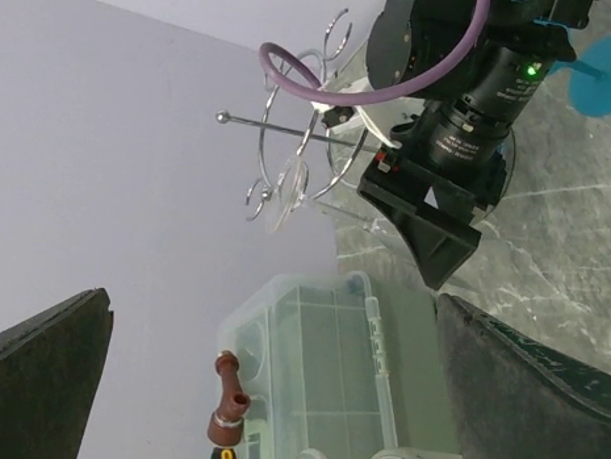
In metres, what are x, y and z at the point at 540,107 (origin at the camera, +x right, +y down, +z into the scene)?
(0.243, -0.126, 0.591)

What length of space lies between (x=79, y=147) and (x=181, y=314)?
0.274 meters

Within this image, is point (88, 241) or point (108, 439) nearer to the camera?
point (108, 439)

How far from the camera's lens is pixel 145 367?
705 millimetres

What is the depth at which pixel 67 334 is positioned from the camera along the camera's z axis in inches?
4.74

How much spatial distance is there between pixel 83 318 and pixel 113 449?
0.597 m

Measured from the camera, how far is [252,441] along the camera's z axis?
58.3cm

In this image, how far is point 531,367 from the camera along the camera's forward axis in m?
0.093

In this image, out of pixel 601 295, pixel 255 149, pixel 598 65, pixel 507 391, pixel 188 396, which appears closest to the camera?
pixel 507 391

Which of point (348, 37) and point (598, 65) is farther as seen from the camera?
point (348, 37)

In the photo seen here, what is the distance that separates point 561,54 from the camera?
1.250ft

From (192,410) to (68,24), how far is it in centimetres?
60.1

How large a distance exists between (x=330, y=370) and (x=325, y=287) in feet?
0.294

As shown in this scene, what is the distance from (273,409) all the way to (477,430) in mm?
469

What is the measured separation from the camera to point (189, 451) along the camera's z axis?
2.259 feet

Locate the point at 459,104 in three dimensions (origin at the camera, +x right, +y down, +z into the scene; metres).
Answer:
(0.107, -0.087, 0.398)

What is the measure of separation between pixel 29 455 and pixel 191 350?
655mm

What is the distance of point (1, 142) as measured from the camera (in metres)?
0.736

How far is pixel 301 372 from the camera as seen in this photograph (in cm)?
55.5

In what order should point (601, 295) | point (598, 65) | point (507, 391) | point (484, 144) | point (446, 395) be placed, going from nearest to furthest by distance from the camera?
point (507, 391) < point (484, 144) < point (601, 295) < point (598, 65) < point (446, 395)

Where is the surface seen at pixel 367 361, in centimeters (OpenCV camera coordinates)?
(6.4, 13.6, 58.8)

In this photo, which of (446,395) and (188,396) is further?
(188,396)

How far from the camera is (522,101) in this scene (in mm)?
391
